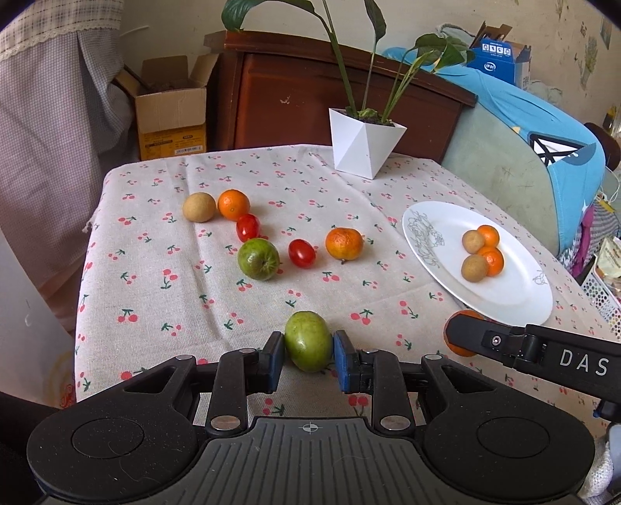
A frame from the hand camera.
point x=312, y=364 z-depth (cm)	14.3
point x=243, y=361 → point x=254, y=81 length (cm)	36.7
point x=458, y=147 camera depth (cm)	53.4
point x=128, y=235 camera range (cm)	21.4
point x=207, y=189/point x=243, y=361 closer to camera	point x=243, y=361
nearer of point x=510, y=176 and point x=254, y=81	point x=254, y=81
